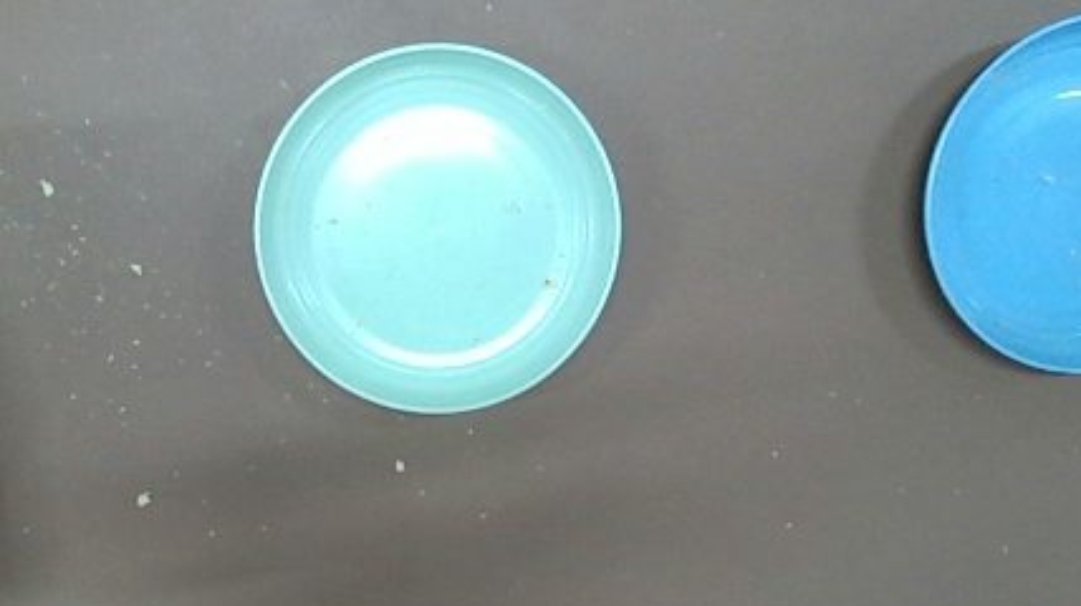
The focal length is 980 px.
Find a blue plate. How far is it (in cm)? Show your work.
Pixel: (1069, 188)
Endpoints: (1068, 21), (1068, 372)
Size in the image = 372 - 21 = 351 px
Actual size ~ 19.2 cm
Depth = focal length * actual size / size in the image = 980 * 19.2 / 351 = 53.6 cm
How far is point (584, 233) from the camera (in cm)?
54.2
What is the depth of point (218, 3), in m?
0.528
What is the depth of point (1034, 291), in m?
0.556
